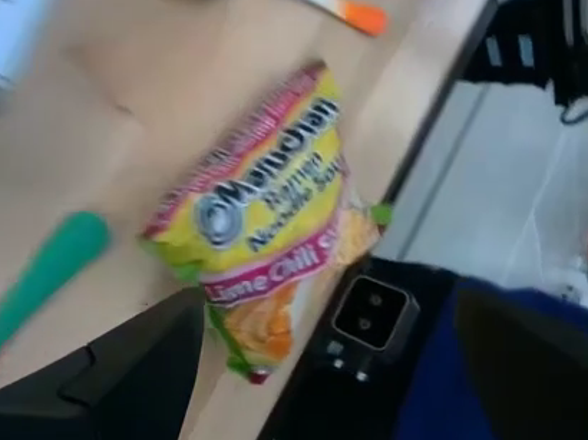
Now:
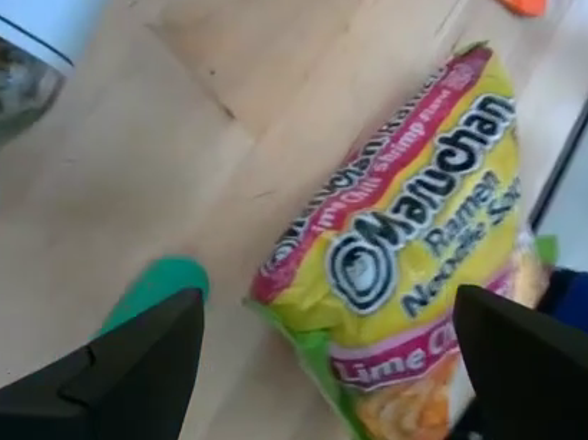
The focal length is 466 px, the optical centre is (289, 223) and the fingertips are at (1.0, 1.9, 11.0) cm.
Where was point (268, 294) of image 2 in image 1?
[151, 236]
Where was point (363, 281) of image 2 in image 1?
[218, 227]
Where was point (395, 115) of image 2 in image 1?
[256, 112]
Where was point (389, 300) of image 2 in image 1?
[238, 240]
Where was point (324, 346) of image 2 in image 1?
[195, 274]
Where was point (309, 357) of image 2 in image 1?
[184, 283]
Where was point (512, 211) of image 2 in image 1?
[334, 181]
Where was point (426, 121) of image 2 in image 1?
[276, 116]
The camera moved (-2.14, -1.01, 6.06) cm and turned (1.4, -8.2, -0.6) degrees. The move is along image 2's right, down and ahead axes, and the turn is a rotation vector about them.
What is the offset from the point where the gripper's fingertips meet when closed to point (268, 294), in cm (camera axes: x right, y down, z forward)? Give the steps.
Same point in image 1: (151, 236)
Lens distortion: small
Without the rotation = (151, 236) rotated by (-1.4, 8.2, 0.6) degrees = (221, 246)
Disparity in y = 246 - 294 = -48 px
Pixels from centre = 246 - 223 = 23 px
Depth = (focal length × move down - pixels from centre × move ahead) / disparity = (466 × (-1.01) - 23 × 6.06) / (-48) = (-470.66 - 139.38) / (-48) = -610.04 / (-48) = 12.7 cm
Right of the camera = (x - centre x) × depth / focal length = (268 - 289) × 12.7 / 466 = -0.6 cm
Down from the camera = (y - centre y) × depth / focal length = (294 - 223) × 12.7 / 466 = 1.9 cm
From the fingertips = (right, down, depth) - fingertips = (-0.6, 1.9, 12.7) - (1.0, 1.9, 11.0) = (-1.6, 0.0, 1.7) cm
Between the fingers? no
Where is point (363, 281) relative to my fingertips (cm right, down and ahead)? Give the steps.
Same point in image 1: (218, 227)
Lens distortion: small
Without the rotation = (218, 227) rotated by (-1.4, 8.2, 0.6) degrees = (285, 238)
Disparity in x = 285 - 363 = -78 px
Pixels from centre = 285 - 289 = -4 px
Depth = (focal length × move right - pixels from centre × move ahead) / disparity = (466 × (-2.14) - (-4) × 6.06) / (-78) = (-997.24 - (-24.24)) / (-78) = -973 / (-78) = 12.5 cm
Right of the camera = (x - centre x) × depth / focal length = (363 - 289) × 12.5 / 466 = 2.0 cm
Down from the camera = (y - centre y) × depth / focal length = (281 - 223) × 12.5 / 466 = 1.6 cm
From the fingertips = (right, down, depth) - fingertips = (2.0, 1.6, 12.5) - (1.0, 1.9, 11.0) = (1.0, -0.3, 1.5) cm
Between the fingers? no
